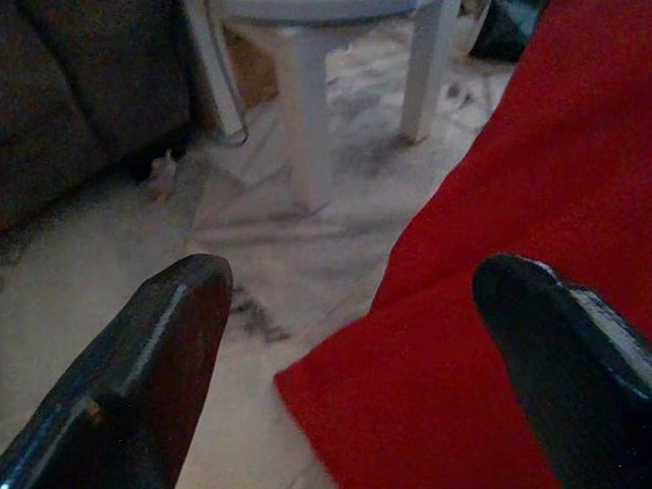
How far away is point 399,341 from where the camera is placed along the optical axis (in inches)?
14.15

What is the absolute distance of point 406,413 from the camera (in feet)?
1.197

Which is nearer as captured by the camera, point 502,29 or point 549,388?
point 549,388

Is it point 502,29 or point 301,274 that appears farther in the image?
point 502,29

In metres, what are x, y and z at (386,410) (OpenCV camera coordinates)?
(0.055, 0.157, 0.384)

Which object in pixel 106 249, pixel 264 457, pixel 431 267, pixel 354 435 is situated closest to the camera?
pixel 431 267

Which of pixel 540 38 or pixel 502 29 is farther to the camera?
pixel 502 29

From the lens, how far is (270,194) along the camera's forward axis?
0.792m

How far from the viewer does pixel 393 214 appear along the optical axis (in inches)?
29.51

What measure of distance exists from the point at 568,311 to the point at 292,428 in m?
0.532

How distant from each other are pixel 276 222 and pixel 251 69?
33.5 cm

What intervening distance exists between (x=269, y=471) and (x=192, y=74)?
26.74 inches

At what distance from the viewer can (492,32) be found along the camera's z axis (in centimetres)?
94.6

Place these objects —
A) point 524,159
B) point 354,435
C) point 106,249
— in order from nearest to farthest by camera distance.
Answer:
1. point 524,159
2. point 354,435
3. point 106,249

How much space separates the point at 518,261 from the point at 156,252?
2.425 ft

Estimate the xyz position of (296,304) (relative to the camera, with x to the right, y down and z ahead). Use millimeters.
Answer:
(-50, 97, 650)

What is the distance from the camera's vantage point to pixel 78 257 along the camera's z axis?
75.6 centimetres

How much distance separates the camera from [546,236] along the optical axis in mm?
262

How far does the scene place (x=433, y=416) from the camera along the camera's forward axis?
34.2 centimetres

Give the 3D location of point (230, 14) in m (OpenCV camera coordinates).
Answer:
(-0.112, -0.260, 0.466)

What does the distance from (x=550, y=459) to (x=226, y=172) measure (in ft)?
2.671

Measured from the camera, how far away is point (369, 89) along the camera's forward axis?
3.149ft

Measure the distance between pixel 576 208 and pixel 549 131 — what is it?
53mm
